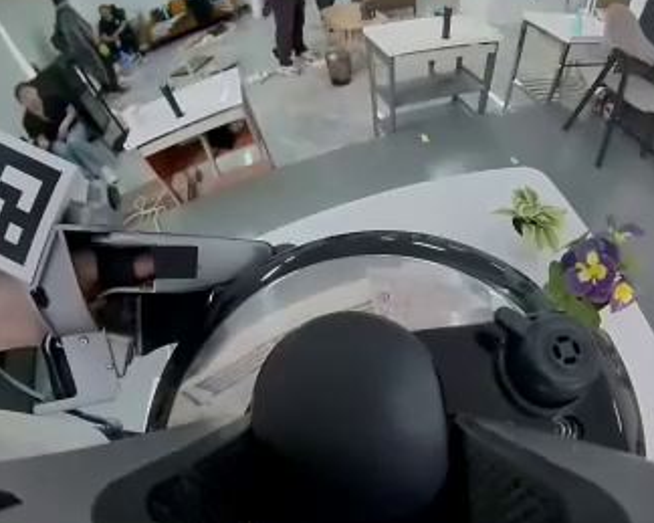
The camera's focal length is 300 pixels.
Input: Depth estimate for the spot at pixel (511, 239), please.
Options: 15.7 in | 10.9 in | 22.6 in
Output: 15.7 in
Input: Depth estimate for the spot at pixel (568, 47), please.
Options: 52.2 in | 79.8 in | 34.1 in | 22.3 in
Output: 52.2 in
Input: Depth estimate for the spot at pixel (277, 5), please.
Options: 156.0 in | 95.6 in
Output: 95.6 in
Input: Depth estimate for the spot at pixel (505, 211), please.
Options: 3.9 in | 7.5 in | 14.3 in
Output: 14.3 in
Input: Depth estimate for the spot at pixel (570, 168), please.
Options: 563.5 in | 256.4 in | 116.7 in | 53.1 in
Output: 53.1 in
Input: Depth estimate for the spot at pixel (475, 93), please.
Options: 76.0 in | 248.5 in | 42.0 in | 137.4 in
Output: 76.0 in
